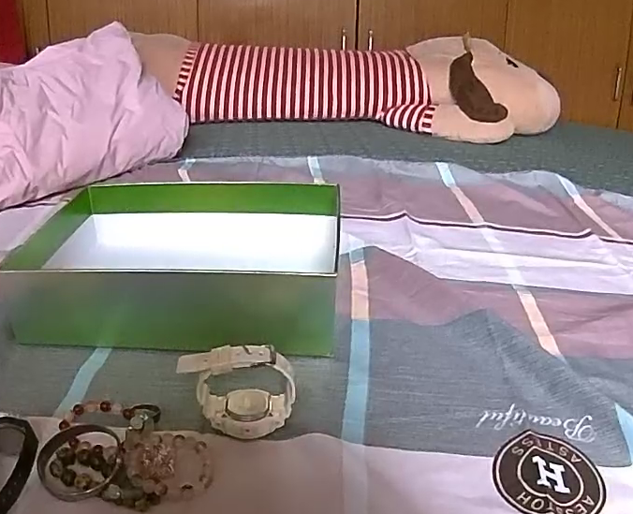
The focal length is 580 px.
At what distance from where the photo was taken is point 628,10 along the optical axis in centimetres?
133.0

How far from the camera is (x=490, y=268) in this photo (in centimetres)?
59.7

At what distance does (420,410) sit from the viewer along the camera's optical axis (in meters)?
0.39

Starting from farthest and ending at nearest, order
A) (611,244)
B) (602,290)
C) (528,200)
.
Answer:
(528,200)
(611,244)
(602,290)

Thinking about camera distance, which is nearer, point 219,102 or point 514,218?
point 514,218

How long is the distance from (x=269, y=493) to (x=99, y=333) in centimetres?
20.5

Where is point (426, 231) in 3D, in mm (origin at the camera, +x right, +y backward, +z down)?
(129, -673, -32)

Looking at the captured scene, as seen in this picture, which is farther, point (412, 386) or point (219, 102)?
point (219, 102)

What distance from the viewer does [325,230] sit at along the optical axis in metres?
0.60

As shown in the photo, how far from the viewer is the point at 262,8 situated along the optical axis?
1.32 meters

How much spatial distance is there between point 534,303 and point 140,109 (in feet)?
2.09

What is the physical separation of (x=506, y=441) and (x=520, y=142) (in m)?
0.90

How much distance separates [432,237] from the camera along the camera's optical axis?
66.1 cm

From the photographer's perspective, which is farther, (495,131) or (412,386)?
(495,131)

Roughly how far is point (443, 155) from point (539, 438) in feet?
2.32

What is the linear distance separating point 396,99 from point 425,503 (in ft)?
3.19

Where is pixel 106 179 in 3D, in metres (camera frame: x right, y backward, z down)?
(-0.316, -0.839, -0.128)

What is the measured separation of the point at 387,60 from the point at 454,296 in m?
0.83

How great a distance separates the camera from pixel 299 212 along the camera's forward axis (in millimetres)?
598

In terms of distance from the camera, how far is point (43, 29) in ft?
4.19

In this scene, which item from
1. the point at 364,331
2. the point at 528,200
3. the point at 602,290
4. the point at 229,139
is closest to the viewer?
the point at 364,331

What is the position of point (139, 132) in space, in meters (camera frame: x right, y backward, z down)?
(-0.265, -0.842, -0.198)

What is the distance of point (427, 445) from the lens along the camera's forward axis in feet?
1.17
